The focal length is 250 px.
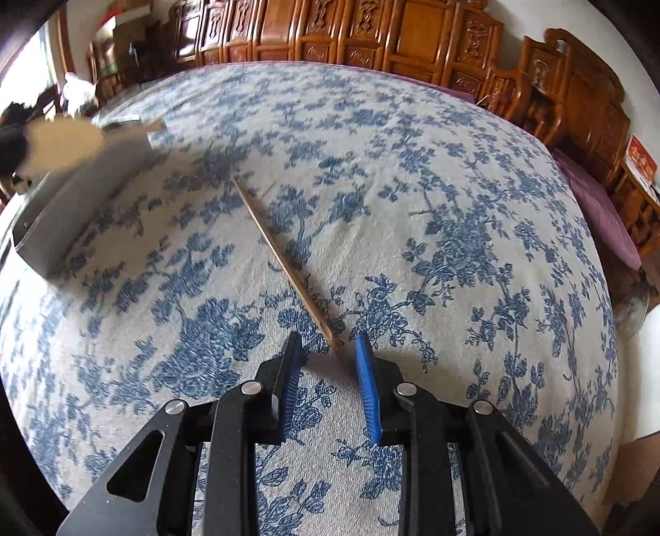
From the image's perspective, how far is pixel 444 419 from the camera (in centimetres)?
6.1

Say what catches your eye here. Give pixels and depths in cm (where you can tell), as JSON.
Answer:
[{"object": "tray", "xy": [83, 194]}, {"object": "chopstick", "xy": [281, 256], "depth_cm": 15.7}]

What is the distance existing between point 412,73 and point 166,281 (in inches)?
47.72

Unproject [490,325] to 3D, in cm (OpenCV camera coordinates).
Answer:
(10.6, 3.1, 13.9)

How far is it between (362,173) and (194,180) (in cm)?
15.4

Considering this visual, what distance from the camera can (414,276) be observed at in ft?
0.511

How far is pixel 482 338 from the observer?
135mm

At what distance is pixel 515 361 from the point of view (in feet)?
0.414

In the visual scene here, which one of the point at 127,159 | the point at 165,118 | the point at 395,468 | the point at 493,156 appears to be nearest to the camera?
the point at 395,468

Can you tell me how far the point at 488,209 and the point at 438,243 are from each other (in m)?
0.083

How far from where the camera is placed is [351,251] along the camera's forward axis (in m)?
0.164

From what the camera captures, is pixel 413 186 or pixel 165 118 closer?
pixel 413 186

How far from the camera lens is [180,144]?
23.9cm

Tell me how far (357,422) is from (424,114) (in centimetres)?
39.3

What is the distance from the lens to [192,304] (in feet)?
0.455

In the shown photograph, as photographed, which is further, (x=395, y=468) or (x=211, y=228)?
(x=211, y=228)

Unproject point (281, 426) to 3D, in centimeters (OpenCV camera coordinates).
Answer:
(-1.5, 4.6, 6.8)

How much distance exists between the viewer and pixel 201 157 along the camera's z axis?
0.220 m
